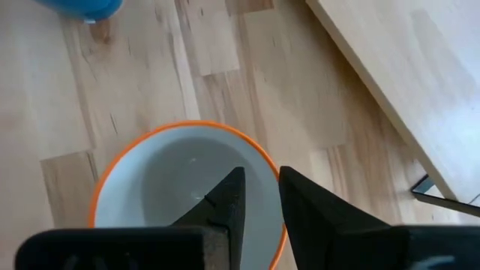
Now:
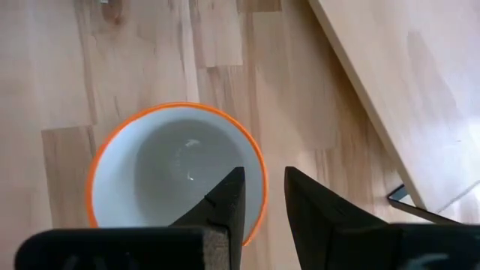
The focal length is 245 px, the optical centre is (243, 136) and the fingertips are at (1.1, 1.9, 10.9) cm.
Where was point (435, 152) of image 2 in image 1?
[458, 136]
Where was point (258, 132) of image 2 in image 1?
[264, 136]
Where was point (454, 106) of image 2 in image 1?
[474, 84]
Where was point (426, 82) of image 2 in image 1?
[438, 62]
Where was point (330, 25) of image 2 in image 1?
[327, 16]
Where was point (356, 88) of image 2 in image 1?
[363, 78]
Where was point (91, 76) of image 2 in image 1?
[85, 99]
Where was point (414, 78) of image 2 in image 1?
[424, 59]
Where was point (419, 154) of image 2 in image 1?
[441, 140]
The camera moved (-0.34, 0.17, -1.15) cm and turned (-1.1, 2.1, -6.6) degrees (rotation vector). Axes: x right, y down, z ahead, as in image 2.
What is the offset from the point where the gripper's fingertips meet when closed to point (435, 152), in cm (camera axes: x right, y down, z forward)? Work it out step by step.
Same point in image 1: (458, 136)
Lens distortion: small
Corrected for the turn = (458, 136) rotated by (1.1, -2.1, 6.6) degrees = (441, 155)
Disparity in x = 441 - 435 = 6 px, too small to triangulate
Depth by eye ≈ 20.9 cm
Right of the camera ≈ 16.6 cm
Down from the camera ≈ 1.4 cm
From the fingertips = (right, down, depth) - fingertips = (16.6, 1.4, 20.9) - (1.1, 1.9, 10.9) = (15.5, -0.5, 10.0) cm
If I closed now, would that point be between the fingertips? no
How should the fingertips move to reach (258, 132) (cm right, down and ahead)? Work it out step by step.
Same point in image 1: (264, 136)
Lens distortion: small
Corrected for the turn = (264, 136) rotated by (1.1, -2.1, 6.6) degrees = (255, 133)
Disparity in x = 255 - 258 = -3 px, too small to triangulate
Depth by eye ≈ 23.0 cm
Right of the camera = (x - centre x) · depth / focal length = (258 - 243) · 23.0 / 245 = 1.4 cm
Down from the camera = (y - centre y) · depth / focal length = (132 - 136) · 23.0 / 245 = -0.4 cm
From the fingertips = (right, down, depth) - fingertips = (1.4, -0.4, 23.0) - (1.1, 1.9, 10.9) = (0.3, -2.3, 12.1) cm
If I closed now, would that point be between the fingertips? no
